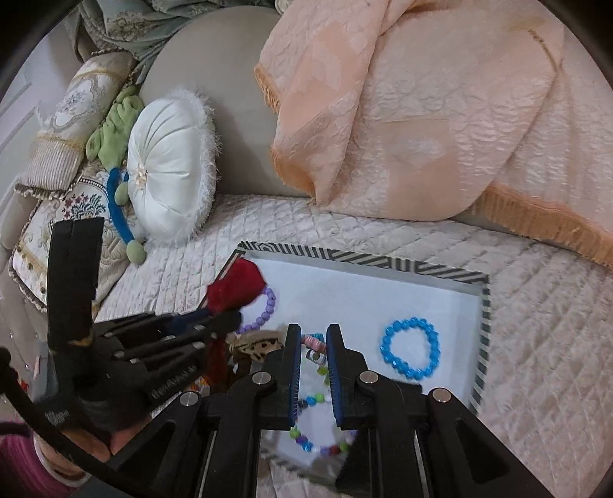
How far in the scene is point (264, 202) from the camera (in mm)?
494

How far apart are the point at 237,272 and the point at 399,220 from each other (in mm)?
238

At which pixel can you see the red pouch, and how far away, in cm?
(238, 291), 18.5 cm

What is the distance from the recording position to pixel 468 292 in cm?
21.1

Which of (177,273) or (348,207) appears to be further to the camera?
(177,273)

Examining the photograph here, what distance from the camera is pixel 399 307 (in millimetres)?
236

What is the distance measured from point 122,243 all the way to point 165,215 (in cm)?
27.6

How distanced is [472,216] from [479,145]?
10.4cm

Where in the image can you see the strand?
(307, 441)

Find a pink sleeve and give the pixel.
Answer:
(23, 460)

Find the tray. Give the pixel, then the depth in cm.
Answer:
(345, 261), 27.3 cm

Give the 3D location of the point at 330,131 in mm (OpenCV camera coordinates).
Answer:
(29, -181, 265)

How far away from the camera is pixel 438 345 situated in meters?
0.192

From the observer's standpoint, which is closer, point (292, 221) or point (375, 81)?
point (375, 81)

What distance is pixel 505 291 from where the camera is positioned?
0.197 meters

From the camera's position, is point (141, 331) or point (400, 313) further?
point (400, 313)

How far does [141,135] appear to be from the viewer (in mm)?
367

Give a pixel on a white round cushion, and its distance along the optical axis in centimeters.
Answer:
(169, 169), 37.2 centimeters

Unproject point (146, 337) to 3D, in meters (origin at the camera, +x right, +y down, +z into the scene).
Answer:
(-0.127, 0.052, 0.150)

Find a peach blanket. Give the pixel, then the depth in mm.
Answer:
(422, 115), 197 mm

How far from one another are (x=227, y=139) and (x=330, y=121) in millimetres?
285

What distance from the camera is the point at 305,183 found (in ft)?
1.242

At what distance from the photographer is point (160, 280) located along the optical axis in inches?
17.11
